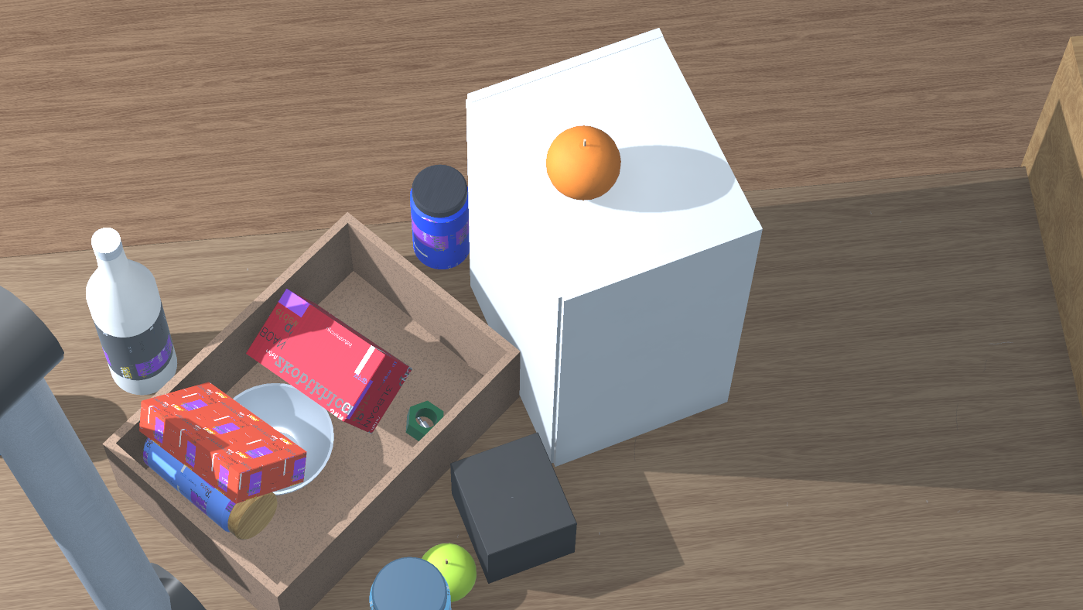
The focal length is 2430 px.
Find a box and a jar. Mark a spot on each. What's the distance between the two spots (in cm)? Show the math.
Box: pixel (513, 507), depth: about 261.2 cm
Jar: pixel (440, 217), depth: about 272.4 cm
Offset across the image: about 32.6 cm
Depth offset = 272.4 - 261.2 = 11.2 cm
Distance = sqrt(offset across the image^2 + depth offset^2) = sqrt(32.6^2 + 11.2^2) = 34.5 cm
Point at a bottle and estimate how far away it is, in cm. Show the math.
Pixel: (129, 318)
Edge pixels: (94, 320), (161, 301)
Apparent size = sqrt((161 - 94)^2 + (320 - 301)^2) = 70 px
Physical size: about 7.4 cm
Depth = focal length * physical size / apparent size = 2430 * 7.4 / 70 = 256.9 cm
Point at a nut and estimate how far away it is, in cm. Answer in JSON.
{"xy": [419, 412], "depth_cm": 272.9}
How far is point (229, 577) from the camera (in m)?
2.631
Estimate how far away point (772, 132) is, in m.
3.894
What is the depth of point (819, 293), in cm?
283.2
